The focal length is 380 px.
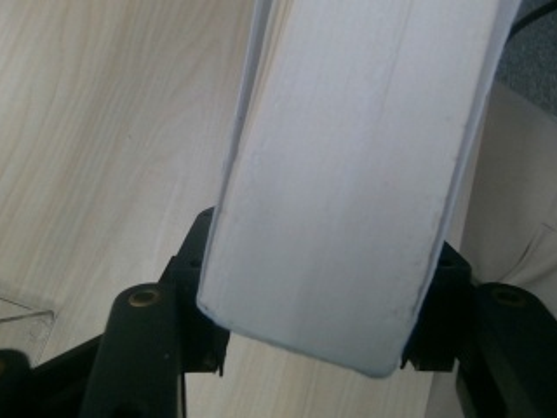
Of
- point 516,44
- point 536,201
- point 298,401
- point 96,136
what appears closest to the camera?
point 298,401

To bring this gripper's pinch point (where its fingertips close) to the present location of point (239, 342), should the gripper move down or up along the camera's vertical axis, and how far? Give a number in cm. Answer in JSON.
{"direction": "down", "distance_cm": 9.2}

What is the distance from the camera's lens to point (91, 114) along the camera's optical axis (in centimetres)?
31.0

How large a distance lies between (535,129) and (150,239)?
0.39 metres

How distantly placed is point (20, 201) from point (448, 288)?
0.32 meters

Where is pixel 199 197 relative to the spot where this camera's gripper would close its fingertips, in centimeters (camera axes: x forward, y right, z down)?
(18.7, -7.0, -1.7)

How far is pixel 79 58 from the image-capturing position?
1.045ft

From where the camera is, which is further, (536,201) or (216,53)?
(536,201)

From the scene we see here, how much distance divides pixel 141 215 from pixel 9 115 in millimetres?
142

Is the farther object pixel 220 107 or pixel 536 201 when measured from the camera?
pixel 536 201

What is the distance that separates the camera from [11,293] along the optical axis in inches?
11.06

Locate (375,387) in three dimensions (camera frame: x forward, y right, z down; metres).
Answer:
(0.280, 0.071, 0.132)

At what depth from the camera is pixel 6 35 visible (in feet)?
1.05

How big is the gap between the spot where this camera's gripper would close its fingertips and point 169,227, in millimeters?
204

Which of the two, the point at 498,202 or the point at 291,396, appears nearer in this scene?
the point at 291,396

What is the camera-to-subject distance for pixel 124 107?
31.2 cm

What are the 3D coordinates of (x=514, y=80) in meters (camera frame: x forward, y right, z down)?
(1.108, 0.684, -0.372)

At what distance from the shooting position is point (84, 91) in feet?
1.03

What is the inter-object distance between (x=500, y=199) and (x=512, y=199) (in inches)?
0.47

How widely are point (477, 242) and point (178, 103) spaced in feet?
1.05

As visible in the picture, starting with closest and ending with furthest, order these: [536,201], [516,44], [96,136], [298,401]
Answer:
[298,401] < [96,136] < [536,201] < [516,44]

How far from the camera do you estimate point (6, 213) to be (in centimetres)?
29.2

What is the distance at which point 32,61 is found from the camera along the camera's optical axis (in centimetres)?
31.6

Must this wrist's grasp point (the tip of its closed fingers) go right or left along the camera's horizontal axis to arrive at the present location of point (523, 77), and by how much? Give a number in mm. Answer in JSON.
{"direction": "right", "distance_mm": 705}

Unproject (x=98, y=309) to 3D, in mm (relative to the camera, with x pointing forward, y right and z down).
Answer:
(282, -137, 76)

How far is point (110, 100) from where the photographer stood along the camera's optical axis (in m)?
0.31

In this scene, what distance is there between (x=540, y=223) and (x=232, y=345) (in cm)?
31.6
